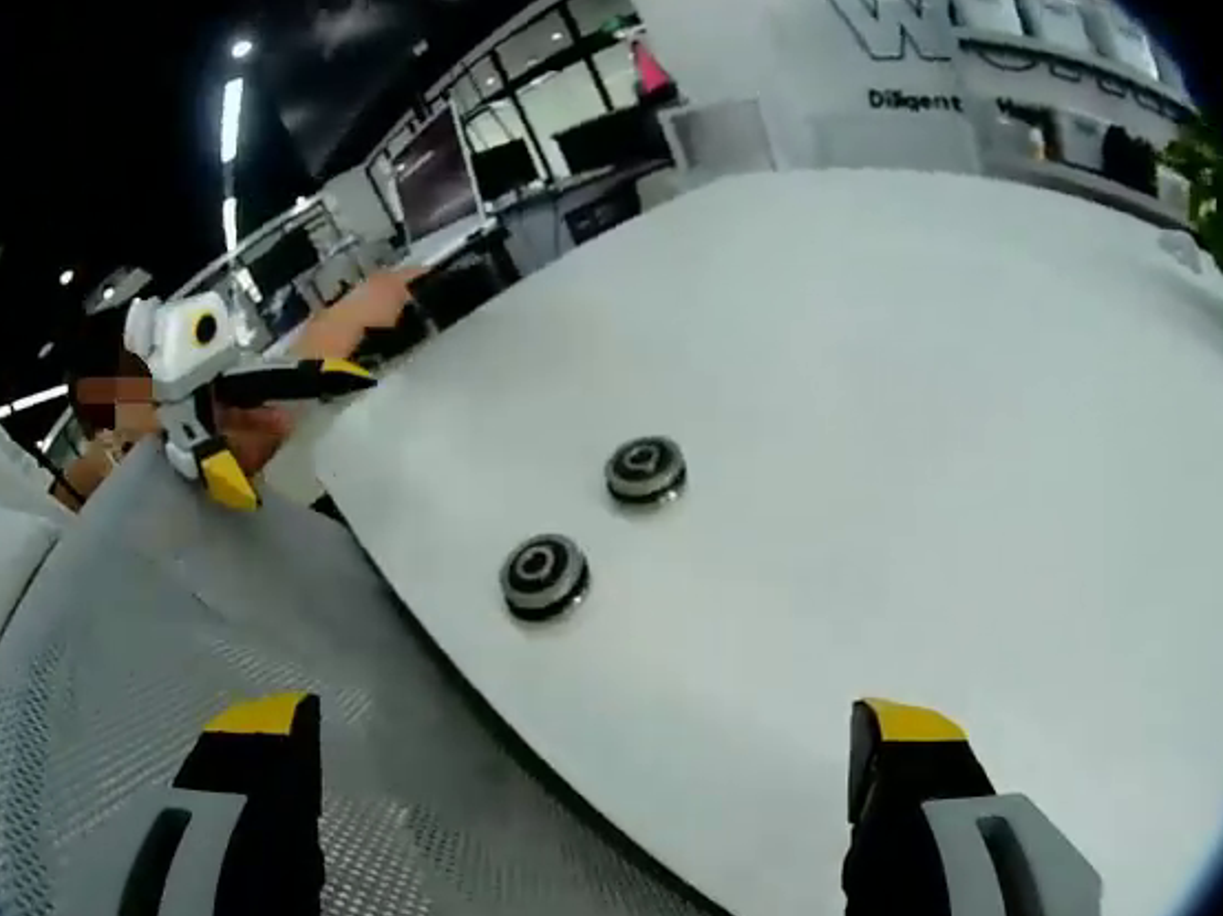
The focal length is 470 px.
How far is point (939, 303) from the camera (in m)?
0.321
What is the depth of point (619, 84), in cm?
259.2
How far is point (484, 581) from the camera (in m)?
0.251
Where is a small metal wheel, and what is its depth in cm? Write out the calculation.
Pixel: (544, 572)
Edge pixels: (503, 597), (584, 557)
Size in the image = √((584 - 503)² + (597 - 557)²) = 90 px
Actual size ≈ 4.4 cm
Depth = focal length · actual size / size in the image = 470 · 4.4 / 90 = 23.0 cm
